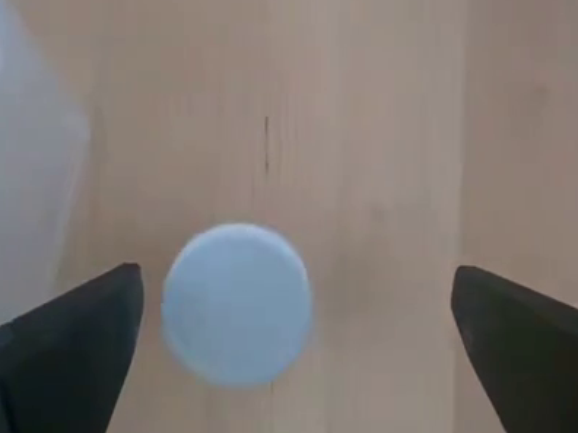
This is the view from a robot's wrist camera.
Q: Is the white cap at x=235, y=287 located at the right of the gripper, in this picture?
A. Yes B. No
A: B
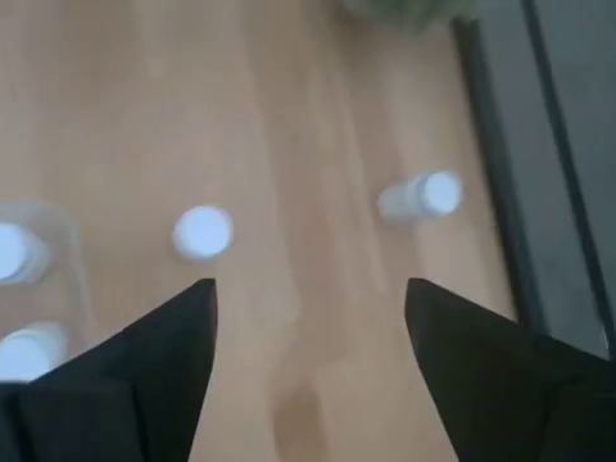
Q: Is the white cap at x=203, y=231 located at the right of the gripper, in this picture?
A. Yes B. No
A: B
